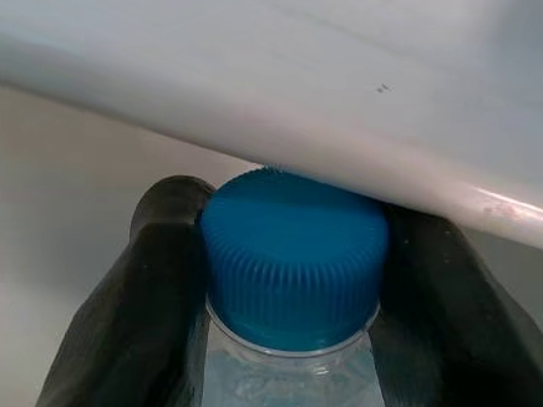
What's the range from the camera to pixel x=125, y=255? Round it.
Around 7 cm
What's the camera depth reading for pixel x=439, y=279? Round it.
Around 7 cm
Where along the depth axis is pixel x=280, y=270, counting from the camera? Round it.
Around 7 cm
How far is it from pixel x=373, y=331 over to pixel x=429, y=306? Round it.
Around 2 cm
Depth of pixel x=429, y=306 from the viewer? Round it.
Around 7 cm
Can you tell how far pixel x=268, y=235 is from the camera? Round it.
Around 8 cm
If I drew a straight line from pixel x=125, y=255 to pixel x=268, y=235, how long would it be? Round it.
Around 2 cm
